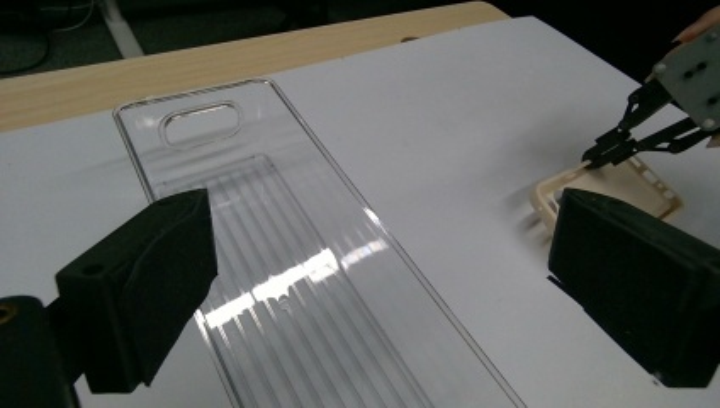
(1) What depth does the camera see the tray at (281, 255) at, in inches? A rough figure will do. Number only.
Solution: 10
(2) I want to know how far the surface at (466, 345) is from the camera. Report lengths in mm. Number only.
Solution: 243
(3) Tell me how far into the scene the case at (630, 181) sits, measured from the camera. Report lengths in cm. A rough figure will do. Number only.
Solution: 36
